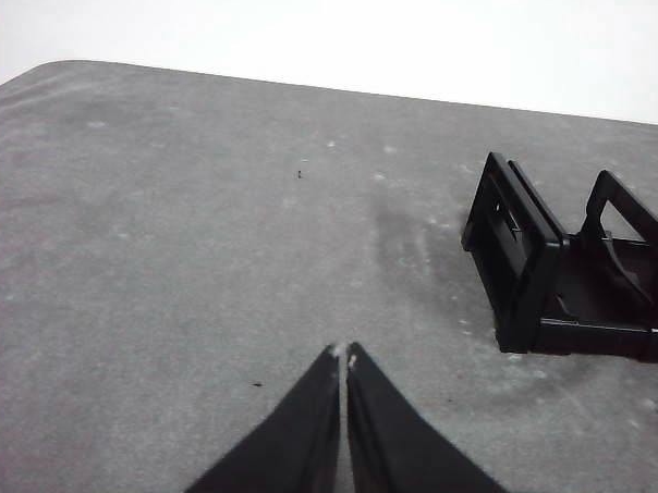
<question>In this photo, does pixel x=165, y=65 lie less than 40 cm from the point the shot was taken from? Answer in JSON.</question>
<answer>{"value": false}</answer>
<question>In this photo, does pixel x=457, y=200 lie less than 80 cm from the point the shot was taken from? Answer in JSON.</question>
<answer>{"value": true}</answer>
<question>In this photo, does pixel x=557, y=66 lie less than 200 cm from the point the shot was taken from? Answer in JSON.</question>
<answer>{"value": true}</answer>
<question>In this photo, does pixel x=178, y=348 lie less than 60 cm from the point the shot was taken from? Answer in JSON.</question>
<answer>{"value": true}</answer>
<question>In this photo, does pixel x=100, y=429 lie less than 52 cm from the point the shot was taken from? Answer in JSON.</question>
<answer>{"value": true}</answer>
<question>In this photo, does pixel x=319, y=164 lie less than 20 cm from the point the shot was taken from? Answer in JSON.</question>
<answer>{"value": false}</answer>
